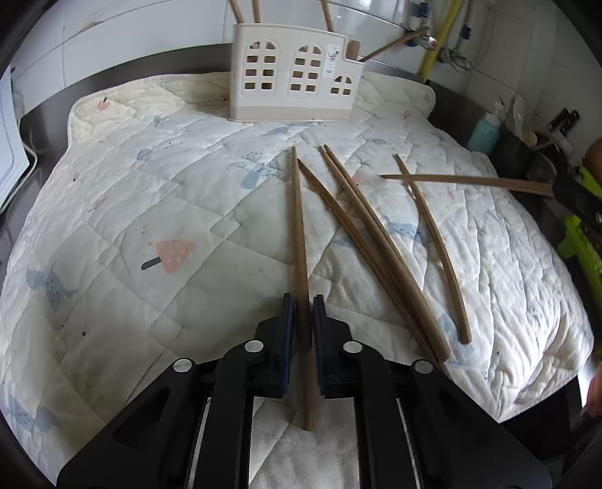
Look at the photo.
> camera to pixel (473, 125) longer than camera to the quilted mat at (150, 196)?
Yes
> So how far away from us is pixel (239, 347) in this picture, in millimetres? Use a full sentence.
The estimated depth of pixel (239, 347) from the camera is 77 mm.
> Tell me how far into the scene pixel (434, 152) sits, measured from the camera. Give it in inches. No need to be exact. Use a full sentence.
From the lens, pixel (434, 152) is about 13 in away.
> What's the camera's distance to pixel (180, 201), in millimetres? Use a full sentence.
In this image, the depth of pixel (180, 201) is roughly 163 mm.
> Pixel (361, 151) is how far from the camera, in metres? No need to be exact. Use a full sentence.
Looking through the camera, pixel (361, 151) is about 0.26 m away.
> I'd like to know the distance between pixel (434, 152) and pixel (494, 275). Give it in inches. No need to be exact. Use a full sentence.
distance from pixel (434, 152) to pixel (494, 275) is roughly 10 in
